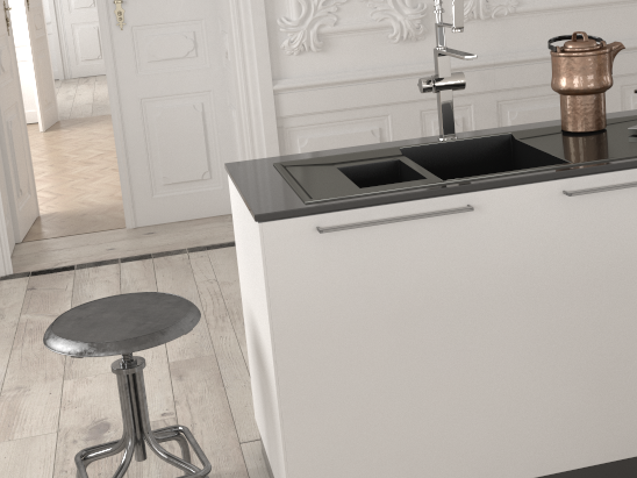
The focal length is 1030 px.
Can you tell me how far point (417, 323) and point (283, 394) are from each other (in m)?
0.36

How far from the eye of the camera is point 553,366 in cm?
259

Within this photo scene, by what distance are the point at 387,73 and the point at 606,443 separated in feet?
9.74

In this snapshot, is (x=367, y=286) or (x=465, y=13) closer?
(x=367, y=286)

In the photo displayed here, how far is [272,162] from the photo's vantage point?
2885 mm

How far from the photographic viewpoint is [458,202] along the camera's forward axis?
2431 mm

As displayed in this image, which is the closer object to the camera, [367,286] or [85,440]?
[367,286]

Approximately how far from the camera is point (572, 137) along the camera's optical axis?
9.36ft

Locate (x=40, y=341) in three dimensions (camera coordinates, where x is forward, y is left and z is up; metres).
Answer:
(4.26, 1.12, -0.41)

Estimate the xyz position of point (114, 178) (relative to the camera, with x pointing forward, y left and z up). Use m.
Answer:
(7.21, 1.42, 0.43)

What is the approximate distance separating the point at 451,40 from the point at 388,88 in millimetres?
429

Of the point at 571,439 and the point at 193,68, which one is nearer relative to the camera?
the point at 571,439

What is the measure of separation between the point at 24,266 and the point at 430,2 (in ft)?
8.16

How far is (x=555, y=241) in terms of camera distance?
98.7 inches

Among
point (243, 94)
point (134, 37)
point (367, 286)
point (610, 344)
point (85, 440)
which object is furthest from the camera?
point (134, 37)

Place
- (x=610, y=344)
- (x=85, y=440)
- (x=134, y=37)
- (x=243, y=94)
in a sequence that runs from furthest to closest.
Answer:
(x=134, y=37) → (x=243, y=94) → (x=85, y=440) → (x=610, y=344)

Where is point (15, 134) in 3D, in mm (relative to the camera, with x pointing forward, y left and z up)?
(5843, 1711, 595)

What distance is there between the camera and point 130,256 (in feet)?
17.4

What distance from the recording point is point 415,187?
8.00ft

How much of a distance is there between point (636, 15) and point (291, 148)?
2.05 metres

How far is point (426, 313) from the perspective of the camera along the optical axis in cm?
249

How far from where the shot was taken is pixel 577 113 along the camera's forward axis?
9.42 ft

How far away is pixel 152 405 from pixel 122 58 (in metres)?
2.60
